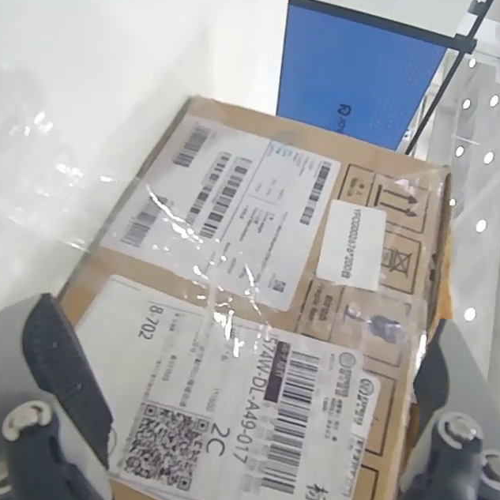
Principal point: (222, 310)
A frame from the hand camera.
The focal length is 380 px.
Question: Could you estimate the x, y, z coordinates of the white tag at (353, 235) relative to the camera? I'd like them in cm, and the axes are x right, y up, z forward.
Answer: [5.2, 3.6, 19.3]

